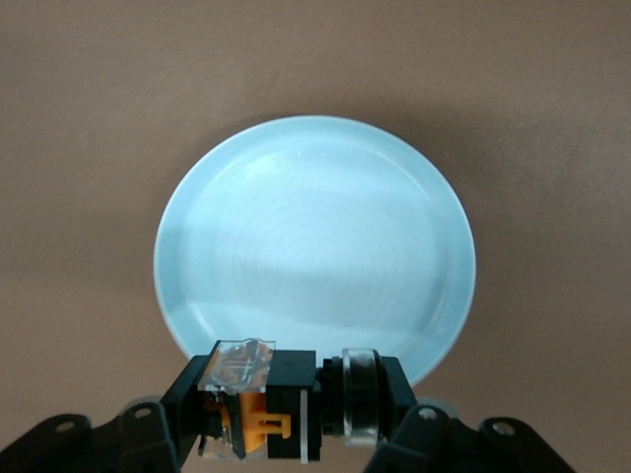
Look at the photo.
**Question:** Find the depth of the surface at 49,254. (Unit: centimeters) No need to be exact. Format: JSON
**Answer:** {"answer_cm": 24}

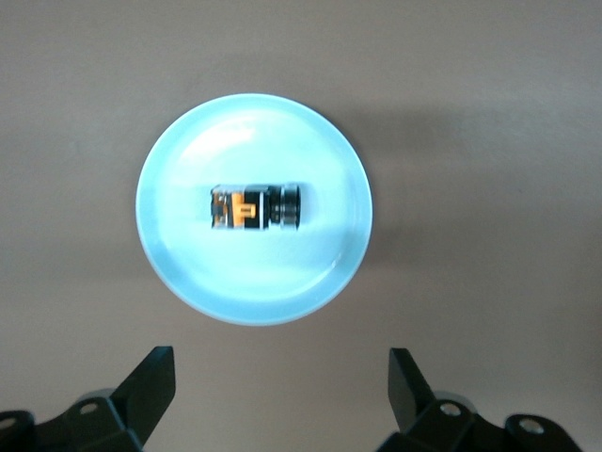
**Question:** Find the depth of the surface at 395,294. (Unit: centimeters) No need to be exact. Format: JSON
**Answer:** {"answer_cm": 33}

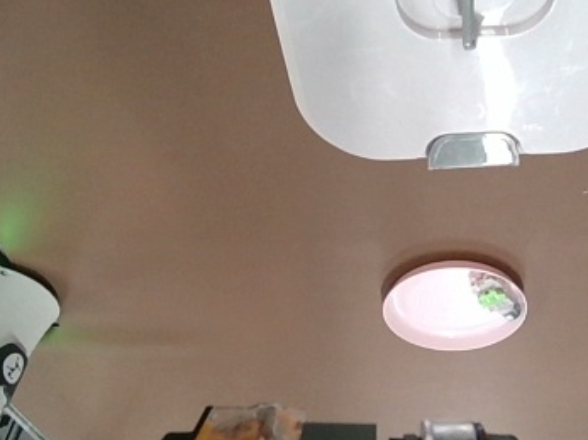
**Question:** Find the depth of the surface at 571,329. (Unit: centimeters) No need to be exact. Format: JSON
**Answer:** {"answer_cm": 84}

